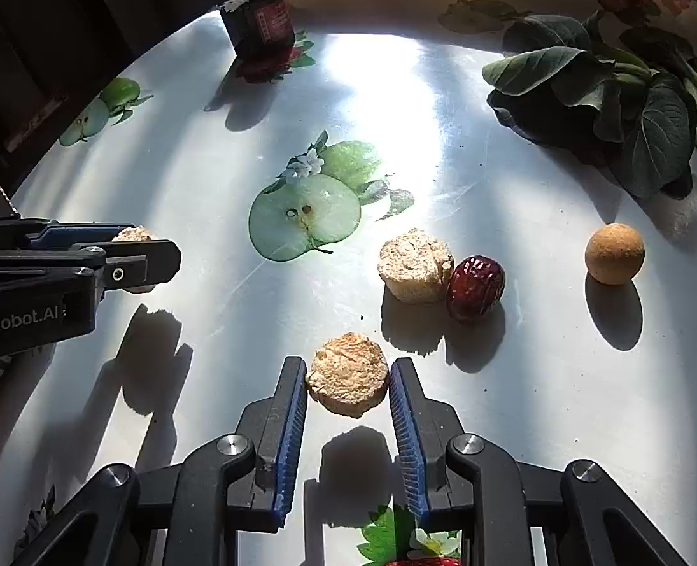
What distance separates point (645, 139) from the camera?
The depth is 16.9 centimeters.
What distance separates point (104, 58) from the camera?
The depth is 137.8 centimeters.
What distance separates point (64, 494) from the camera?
The depth is 13.8 centimeters.
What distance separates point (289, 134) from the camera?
The depth is 23.3 centimeters.
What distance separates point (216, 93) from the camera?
The depth is 28.0 centimeters.
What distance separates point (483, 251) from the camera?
The depth is 16.9 centimeters.
